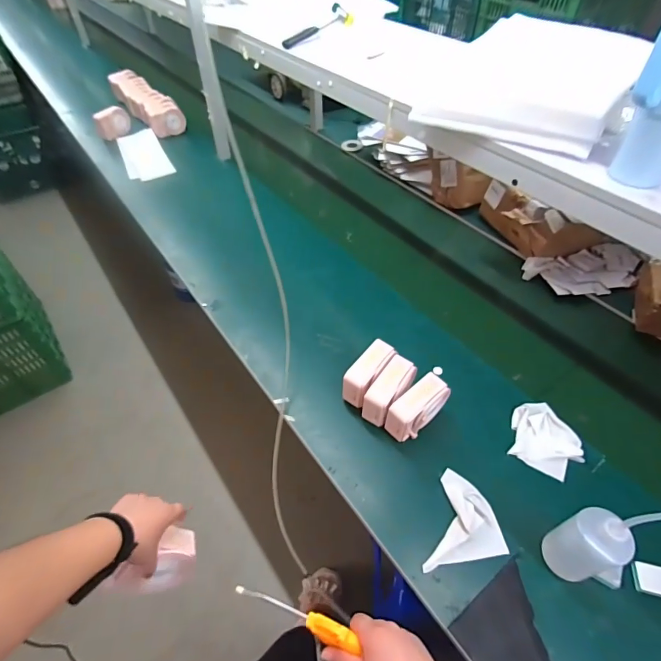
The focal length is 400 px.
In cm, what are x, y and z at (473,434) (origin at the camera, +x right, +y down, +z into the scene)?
(28.3, 20.7, 79.4)

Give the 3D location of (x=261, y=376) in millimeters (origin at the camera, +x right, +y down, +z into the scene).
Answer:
(-157, 103, 908)

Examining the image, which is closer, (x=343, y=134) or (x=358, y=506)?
(x=358, y=506)

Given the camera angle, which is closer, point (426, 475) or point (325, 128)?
point (426, 475)

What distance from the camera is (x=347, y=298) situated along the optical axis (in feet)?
3.445

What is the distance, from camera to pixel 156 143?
1578 millimetres

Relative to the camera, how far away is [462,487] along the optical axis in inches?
28.49

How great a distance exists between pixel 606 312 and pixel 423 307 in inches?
18.60

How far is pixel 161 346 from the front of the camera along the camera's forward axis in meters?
1.860

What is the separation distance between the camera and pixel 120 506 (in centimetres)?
55.9

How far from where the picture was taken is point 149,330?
186.5cm

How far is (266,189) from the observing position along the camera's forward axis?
1.347m

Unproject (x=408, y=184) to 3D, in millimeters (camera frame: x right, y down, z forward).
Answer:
(275, -516, 1420)

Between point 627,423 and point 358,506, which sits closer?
point 358,506

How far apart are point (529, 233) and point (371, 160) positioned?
2.249 ft

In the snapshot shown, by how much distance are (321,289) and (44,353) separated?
4.227 feet

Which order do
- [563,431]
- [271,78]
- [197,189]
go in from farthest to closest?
[271,78], [197,189], [563,431]

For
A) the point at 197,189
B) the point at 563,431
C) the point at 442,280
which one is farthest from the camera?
the point at 197,189

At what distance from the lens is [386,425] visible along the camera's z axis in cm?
78.7

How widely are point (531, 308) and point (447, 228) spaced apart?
1.511ft

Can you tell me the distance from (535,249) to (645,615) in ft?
2.738

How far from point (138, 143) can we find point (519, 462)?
167.1cm

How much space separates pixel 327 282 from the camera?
1.074 metres
